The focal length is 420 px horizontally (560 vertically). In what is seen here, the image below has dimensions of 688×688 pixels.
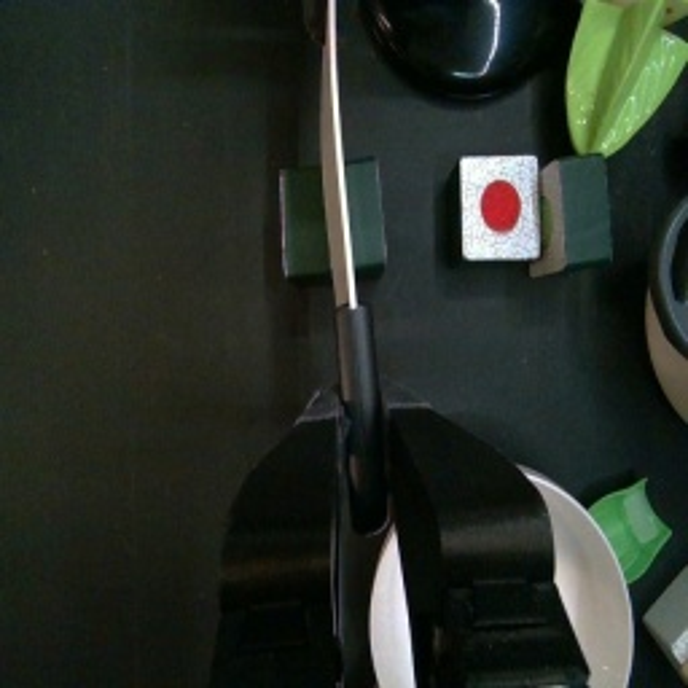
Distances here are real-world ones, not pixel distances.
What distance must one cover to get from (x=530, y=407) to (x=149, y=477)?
0.216 metres

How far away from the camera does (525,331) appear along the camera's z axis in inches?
9.29

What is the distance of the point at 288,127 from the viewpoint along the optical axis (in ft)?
0.789

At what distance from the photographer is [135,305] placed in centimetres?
23.9

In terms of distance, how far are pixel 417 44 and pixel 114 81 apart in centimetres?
17.5

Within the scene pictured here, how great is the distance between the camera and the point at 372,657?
0.729 feet

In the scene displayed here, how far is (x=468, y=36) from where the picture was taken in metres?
0.228

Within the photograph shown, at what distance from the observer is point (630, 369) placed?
0.771 ft

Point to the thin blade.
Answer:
(329, 162)

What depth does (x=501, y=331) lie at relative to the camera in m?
0.236

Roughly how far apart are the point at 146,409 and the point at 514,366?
0.682ft

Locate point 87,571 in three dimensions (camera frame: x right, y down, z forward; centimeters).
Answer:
(-14.4, 9.6, 23.6)

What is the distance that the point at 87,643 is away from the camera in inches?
9.24

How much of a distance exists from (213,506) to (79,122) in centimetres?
18.4

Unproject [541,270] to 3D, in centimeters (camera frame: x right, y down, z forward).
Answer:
(10.5, -3.0, 22.3)
